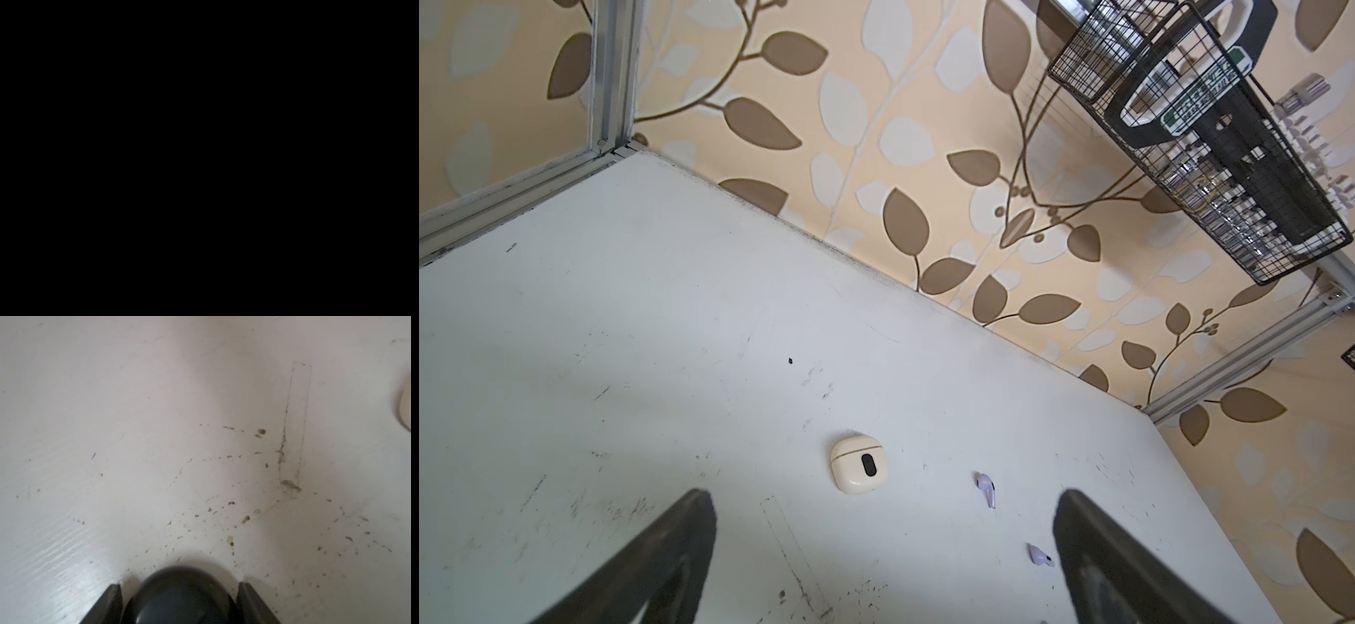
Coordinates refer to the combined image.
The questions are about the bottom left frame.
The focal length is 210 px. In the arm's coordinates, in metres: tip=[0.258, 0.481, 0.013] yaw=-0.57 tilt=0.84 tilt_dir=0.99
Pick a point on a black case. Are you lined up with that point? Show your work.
Black case: pixel (180, 623)
Spot straight below the gripper: (176, 596)
Gap right in the picture ≈ 0.002 m
Gap up in the picture ≈ -0.006 m
Picture right, in the arm's axes = (cos(yaw), sin(yaw)) = (cos(-0.57), sin(-0.57)) = (0.842, -0.540)
Picture up, in the arm's axes = (-sin(yaw), cos(yaw)) = (0.540, 0.842)
Move = gap right · picture right + gap up · picture up = 0.002 · (0.842, -0.540) + (-0.006) · (0.540, 0.842) = (-0.002, -0.006) m
Target = tip + move = (0.258, 0.481) + (-0.002, -0.006) = (0.256, 0.475) m
Distance to move = √((-0.002)² + (-0.006)²) = 0.006 m
Lined up (within 0.02 m)? 0.006 < 0.02, so yes
